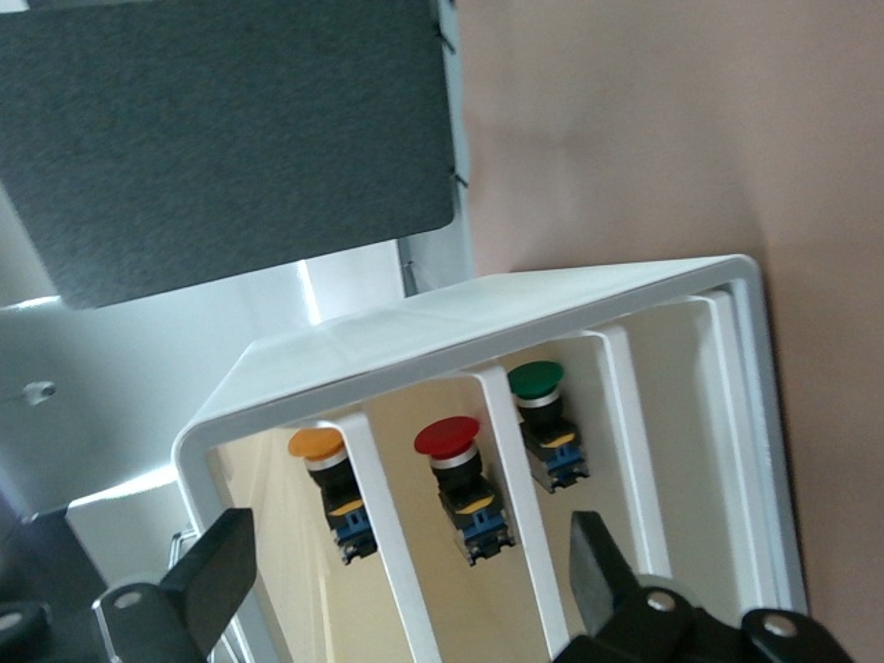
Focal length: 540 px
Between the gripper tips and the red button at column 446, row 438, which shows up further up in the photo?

the red button at column 446, row 438

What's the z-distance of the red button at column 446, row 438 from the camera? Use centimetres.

29.7

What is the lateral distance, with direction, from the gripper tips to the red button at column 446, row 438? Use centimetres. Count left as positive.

-1.0

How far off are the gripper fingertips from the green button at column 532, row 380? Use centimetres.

18.2

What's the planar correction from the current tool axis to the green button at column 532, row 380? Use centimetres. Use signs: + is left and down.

-6.3, -2.1

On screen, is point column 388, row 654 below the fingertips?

yes

